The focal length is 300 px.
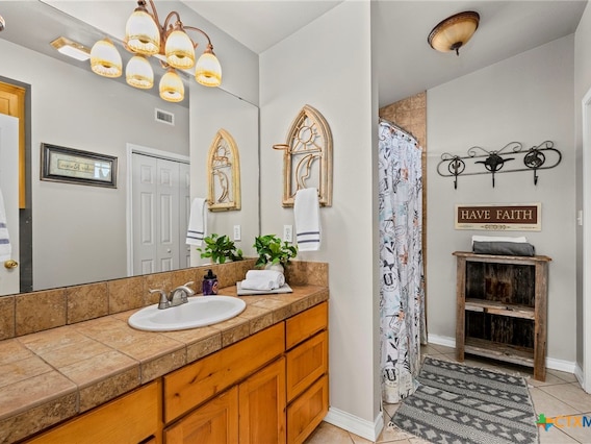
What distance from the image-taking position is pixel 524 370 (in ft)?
8.34

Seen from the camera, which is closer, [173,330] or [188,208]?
[173,330]

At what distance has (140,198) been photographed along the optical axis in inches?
58.8

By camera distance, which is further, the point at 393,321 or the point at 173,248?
the point at 393,321

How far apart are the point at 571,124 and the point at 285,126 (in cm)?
237

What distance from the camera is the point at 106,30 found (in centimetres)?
138

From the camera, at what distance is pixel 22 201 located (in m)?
1.11

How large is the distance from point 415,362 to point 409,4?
2.59 m

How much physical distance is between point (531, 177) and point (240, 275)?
261 cm

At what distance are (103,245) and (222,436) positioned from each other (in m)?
0.94

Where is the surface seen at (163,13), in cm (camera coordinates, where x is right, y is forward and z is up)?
(-71, 160, 113)

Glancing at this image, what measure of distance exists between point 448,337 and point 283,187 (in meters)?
2.33

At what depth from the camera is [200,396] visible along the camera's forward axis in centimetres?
104

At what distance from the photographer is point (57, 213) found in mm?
1201

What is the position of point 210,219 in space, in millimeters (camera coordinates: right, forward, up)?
(-537, 1875, 16)

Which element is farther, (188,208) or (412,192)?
(412,192)

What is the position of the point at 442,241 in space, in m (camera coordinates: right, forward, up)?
(1.48, 3.02, -0.19)

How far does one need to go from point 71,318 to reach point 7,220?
1.42 feet

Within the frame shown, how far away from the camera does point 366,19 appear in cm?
170

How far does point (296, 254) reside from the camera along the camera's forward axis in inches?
75.4

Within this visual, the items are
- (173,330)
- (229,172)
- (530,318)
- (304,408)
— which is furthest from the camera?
(530,318)

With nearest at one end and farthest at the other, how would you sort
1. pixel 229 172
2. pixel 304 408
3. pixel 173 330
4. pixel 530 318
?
pixel 173 330
pixel 304 408
pixel 229 172
pixel 530 318

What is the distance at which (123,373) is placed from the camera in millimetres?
817
